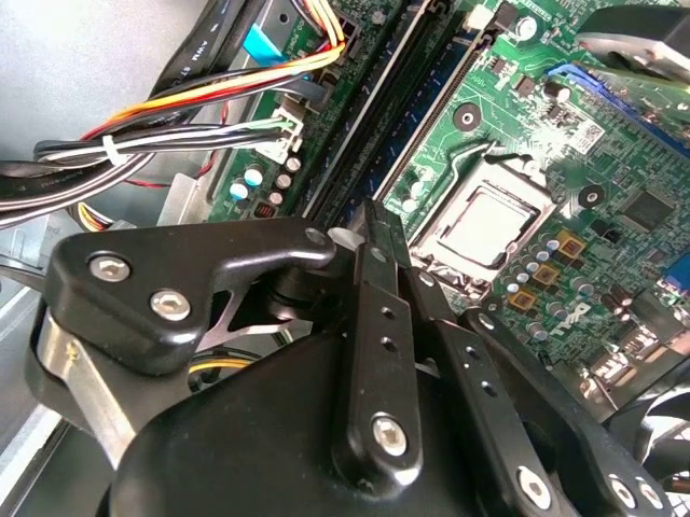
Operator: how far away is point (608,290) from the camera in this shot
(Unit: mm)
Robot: It's roughly 230 mm from the lens.
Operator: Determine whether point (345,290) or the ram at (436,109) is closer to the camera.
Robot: Point (345,290) is closer.
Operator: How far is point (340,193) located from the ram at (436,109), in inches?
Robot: Roughly 2.1 in in a straight line.
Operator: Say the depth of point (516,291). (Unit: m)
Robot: It's 0.226 m away.
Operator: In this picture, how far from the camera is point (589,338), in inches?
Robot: Somewhere near 9.8 in.
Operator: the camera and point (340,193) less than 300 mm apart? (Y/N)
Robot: Y
